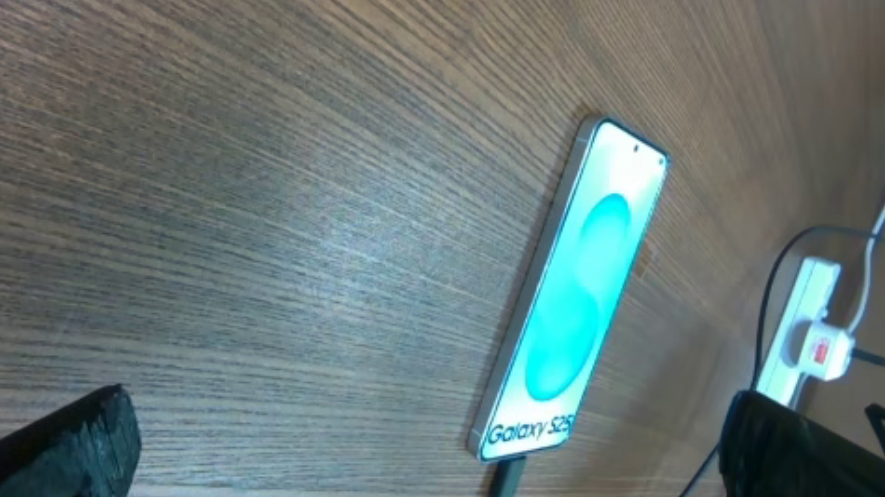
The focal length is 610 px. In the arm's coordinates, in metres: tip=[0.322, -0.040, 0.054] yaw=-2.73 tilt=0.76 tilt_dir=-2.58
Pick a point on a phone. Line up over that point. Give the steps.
Phone: pixel (617, 166)
Where the gripper would land: (226, 269)
Error right in the picture ≈ 0.165 m
Error up in the picture ≈ -0.004 m
Picture right, in the arm's axes = (cos(yaw), sin(yaw)) = (cos(-2.73), sin(-2.73)) = (-0.916, -0.400)
Picture up, in the arm's axes = (-sin(yaw), cos(yaw)) = (0.400, -0.916)
Move = error right * picture right + error up * picture up = 0.165 * (-0.916, -0.400) + (-0.004) * (0.400, -0.916) = (-0.153, -0.062) m
Target = tip + move = (0.322, -0.040) + (-0.153, -0.062) = (0.169, -0.102) m
Length of the move = sqrt((-0.153)^2 + (-0.062)^2) = 0.165 m
Lined up already (within 0.02 m)? 0.165 >= 0.02, so no
